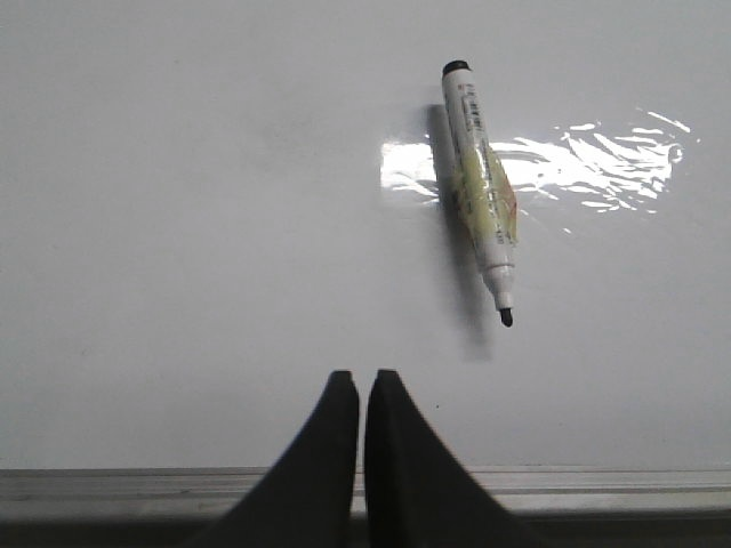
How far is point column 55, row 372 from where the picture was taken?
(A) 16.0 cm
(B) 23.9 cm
(B)

